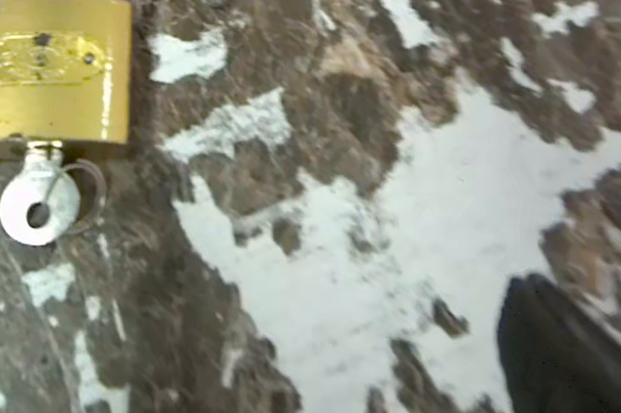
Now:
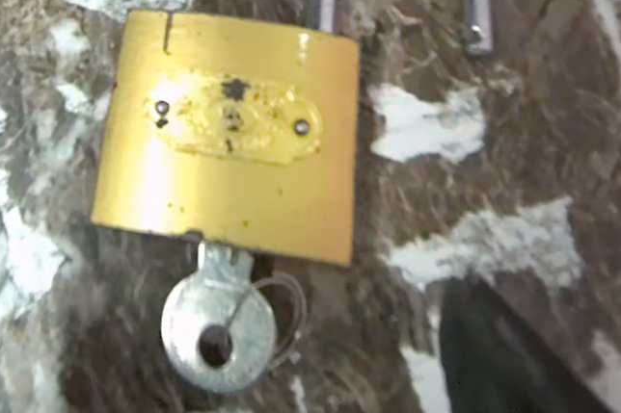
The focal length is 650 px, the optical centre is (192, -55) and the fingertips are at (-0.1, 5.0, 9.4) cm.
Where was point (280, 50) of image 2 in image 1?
[73, 11]
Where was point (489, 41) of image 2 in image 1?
out of view
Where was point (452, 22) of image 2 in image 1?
out of view
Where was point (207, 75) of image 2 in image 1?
[23, 34]
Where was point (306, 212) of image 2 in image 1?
[94, 112]
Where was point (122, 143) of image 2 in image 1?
out of view
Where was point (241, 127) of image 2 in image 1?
[47, 63]
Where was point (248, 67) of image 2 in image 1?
[51, 25]
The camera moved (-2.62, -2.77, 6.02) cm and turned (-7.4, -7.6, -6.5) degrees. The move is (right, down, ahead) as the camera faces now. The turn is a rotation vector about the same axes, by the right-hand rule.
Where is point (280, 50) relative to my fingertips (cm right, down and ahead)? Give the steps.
In image 1: (73, 11)
Lens distortion: small
Without the rotation = (73, 11) rotated by (7.4, 7.6, 6.5) degrees = (159, -82)
Disparity in y = -82 − 50 = -132 px
Pixels from centre = -82 − (-55) = -27 px
Depth = (focal length × move down − pixels from centre × move ahead) ÷ disparity = (650 × (-2.77) − (-27) × 6.02) ÷ (-132) = (-1800.5 − (-162.54)) ÷ (-132) = -1637.96 ÷ (-132) = 12.4 cm
Right of the camera = (x − centre x) × depth ÷ focal length = (280 − 192) × 12.4 ÷ 650 = 1.7 cm
Down from the camera = (y − centre y) × depth ÷ focal length = (50 − (-55)) × 12.4 ÷ 650 = 2.0 cm
From the fingertips = (right, down, depth) − fingertips = (1.7, 2.0, 12.4) − (-0.1, 5.0, 9.4) = (1.8, -3.0, 3.0) cm
Between the fingers? no
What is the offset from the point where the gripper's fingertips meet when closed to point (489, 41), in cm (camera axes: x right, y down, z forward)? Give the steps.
In image 1: out of view, so can't triangulate
Depth ≈ 13.5 cm
Right of the camera = (x − centre x) × depth ÷ focal length = (489 − 192) × 13.5 ÷ 650 = 6.2 cm
Down from the camera = (y − centre y) × depth ÷ focal length = (41 − (-55)) × 13.5 ÷ 650 = 2.0 cm
From the fingertips = (right, down, depth) − fingertips = (6.2, 2.0, 13.5) − (-0.1, 5.0, 9.4) = (6.3, -3.0, 4.1) cm
Between the fingers? no
